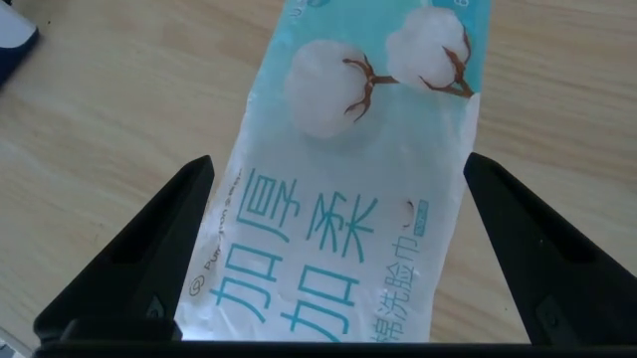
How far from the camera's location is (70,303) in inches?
2.65

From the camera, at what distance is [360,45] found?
0.150m

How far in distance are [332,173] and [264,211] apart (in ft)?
0.101

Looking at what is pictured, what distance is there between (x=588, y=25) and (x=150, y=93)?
0.919 feet

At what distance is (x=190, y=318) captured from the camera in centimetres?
12.2

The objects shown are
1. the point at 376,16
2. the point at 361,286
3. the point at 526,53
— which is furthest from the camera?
the point at 526,53

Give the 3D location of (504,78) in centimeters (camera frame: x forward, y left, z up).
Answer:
(18.7, -10.8, 5.9)

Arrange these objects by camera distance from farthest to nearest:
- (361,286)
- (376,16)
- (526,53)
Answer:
(526,53) > (376,16) > (361,286)

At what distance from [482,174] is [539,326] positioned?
46 mm

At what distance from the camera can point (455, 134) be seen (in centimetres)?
13.9

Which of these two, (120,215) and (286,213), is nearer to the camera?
(286,213)

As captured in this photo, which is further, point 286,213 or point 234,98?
point 234,98

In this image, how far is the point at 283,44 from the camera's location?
0.513 ft

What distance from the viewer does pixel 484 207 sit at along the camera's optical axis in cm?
10.6

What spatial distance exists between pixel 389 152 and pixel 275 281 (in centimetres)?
6.8

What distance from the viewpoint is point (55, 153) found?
22.6 cm

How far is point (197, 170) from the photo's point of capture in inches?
4.21

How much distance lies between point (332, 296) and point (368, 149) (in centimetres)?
5.9

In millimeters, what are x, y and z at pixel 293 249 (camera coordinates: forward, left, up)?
(124, 9, -27)

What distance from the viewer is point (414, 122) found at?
0.450 ft

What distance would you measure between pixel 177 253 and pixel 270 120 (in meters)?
0.071

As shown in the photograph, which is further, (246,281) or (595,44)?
(595,44)

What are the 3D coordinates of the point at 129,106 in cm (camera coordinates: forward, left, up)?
(22.8, 13.3, 5.1)
